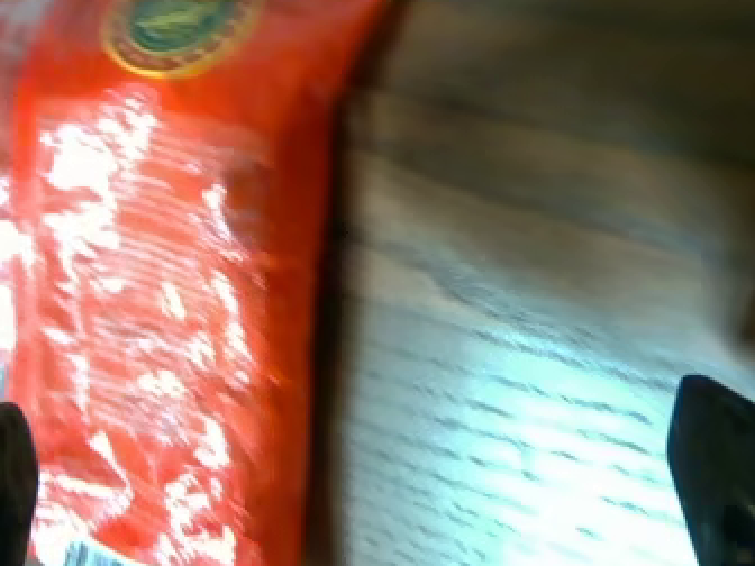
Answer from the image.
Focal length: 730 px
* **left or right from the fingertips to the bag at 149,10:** left
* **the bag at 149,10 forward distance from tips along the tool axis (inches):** 2
